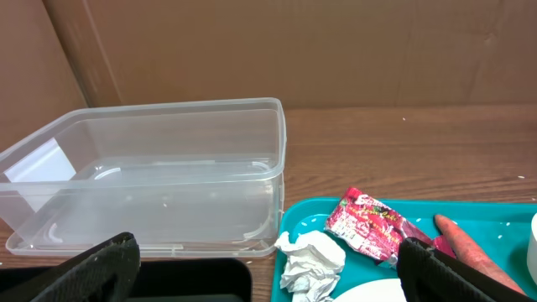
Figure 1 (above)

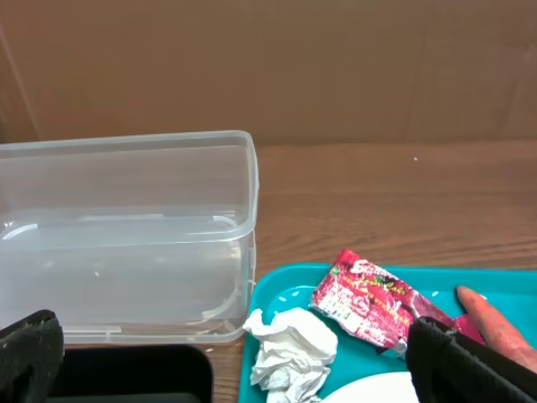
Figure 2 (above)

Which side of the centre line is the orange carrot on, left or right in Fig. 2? right
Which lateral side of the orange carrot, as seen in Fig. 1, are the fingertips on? left
